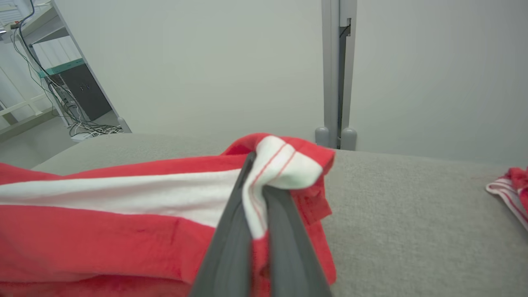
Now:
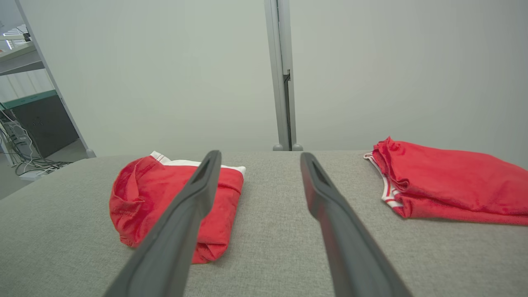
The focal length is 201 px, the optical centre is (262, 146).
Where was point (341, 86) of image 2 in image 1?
[433, 45]
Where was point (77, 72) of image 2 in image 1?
[96, 34]
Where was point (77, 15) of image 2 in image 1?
out of view
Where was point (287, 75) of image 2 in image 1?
[345, 27]
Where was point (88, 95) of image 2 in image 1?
[110, 60]
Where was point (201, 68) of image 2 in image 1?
[224, 21]
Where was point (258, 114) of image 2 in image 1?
[297, 86]
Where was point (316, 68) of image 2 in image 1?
[394, 15]
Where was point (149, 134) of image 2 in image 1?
[173, 105]
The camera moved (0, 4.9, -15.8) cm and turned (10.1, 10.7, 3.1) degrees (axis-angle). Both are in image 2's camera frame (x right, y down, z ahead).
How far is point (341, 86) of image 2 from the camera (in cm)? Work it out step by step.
In image 1: (433, 45)
Lens distortion: too large to triangulate
Depth by eye ~ 62.3 cm
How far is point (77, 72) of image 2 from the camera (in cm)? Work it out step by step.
In image 1: (96, 34)
Lens distortion: too large to triangulate
Depth by eye ~ 81.8 cm
